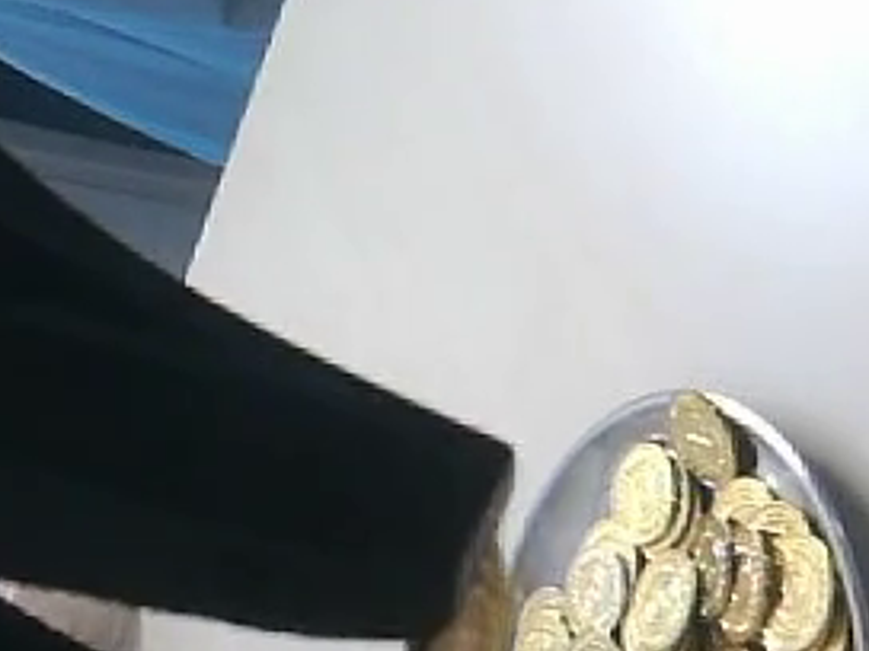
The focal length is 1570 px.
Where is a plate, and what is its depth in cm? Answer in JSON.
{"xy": [570, 508], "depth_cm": 56.2}
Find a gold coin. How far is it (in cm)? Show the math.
Location: (704, 438)
Edges: (675, 402), (731, 476)
Apparent span = √((731 − 675)² + (476 − 402)²) = 93 px
Physical span ≈ 3.0 cm
Distance from the camera = focal length × physical span / apparent span = 1570 × 3.0 / 93 = 50.6 cm
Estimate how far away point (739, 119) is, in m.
0.517
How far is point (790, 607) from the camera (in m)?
0.442
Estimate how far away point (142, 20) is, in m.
1.939
